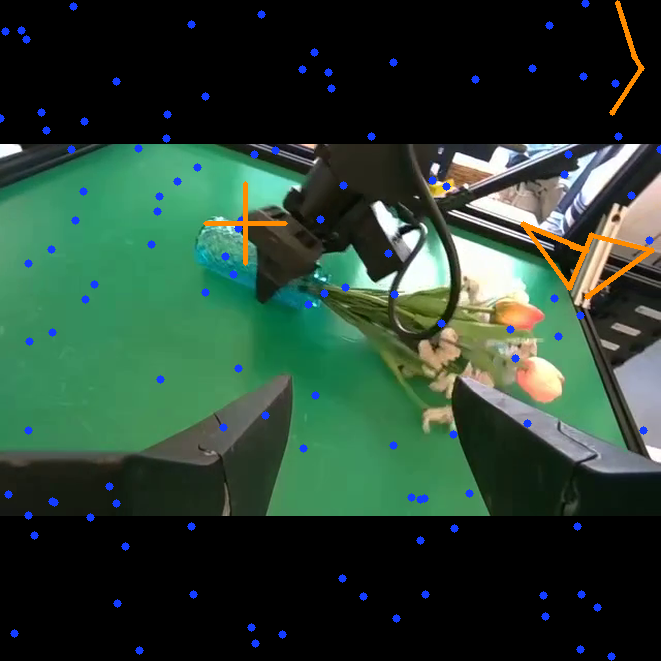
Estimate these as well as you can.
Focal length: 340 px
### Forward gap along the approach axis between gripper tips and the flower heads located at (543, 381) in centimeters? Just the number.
17.2

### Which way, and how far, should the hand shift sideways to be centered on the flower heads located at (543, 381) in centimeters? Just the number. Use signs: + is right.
17.9

